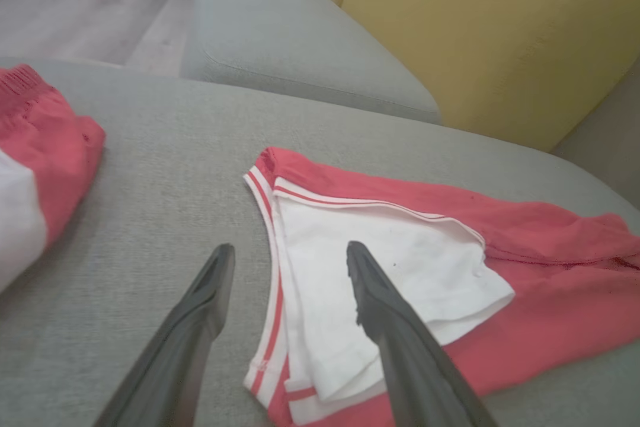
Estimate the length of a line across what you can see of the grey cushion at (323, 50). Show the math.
Actual span ≈ 51.5 cm
Edges: (191, 27), (402, 65)
Apparent span = sqrt((402 - 191)^2 + (65 - 27)^2) = 214 px
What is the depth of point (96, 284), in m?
0.14
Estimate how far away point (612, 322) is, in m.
0.21
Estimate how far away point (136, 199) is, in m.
0.18
